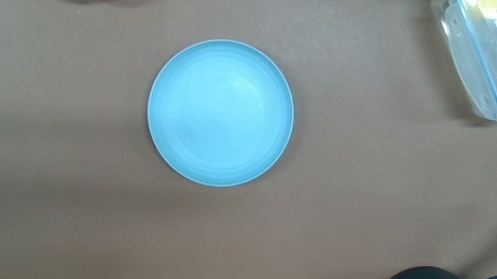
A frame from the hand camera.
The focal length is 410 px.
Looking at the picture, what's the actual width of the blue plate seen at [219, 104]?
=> approximately 0.202 metres
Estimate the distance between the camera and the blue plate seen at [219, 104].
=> approximately 0.573 metres
